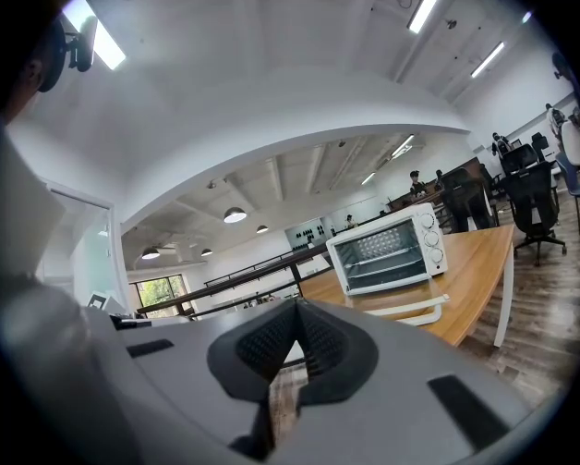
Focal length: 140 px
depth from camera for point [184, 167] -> 127.1 cm
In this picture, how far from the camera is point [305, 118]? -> 132.7 cm
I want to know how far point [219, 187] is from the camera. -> 389.9 cm
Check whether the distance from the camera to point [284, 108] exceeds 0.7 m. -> yes
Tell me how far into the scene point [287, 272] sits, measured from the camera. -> 622.6 cm
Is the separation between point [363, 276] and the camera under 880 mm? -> yes
